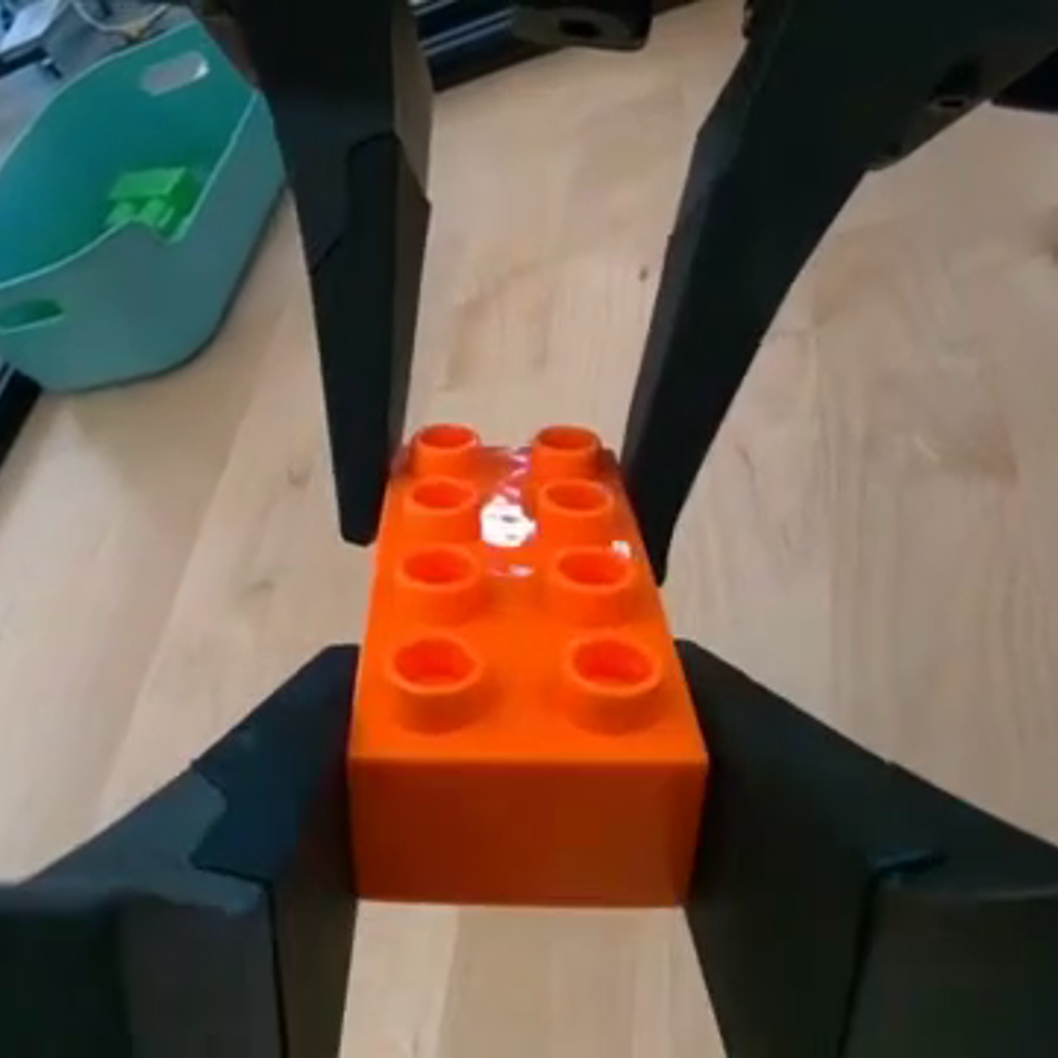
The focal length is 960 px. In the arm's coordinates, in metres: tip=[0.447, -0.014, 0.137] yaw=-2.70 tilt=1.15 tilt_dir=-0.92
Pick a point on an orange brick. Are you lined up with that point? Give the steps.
Orange brick: at (501, 794)
Where the gripper would land if lowered straight down: (509, 705)
Error right in the picture ≈ 0.005 m
Error up in the picture ≈ -0.021 m
Picture right, in the arm's axes = (cos(yaw), sin(yaw)) = (cos(-2.70), sin(-2.70)) = (-0.904, -0.427)
Picture up, in the arm's axes = (-sin(yaw), cos(yaw)) = (0.427, -0.904)
Move = error right × picture right + error up × picture up = 0.005 × (-0.904, -0.427) + (-0.021) × (0.427, -0.904) = (-0.013, 0.017) m
Goal = tip + move = (0.447, -0.014) + (-0.013, 0.017) = (0.434, 0.003) m
Distance to move = √((-0.013)² + 0.017²) = 0.021 m
Lined up (within 0.02 m)? 0.021 ≥ 0.02, so no
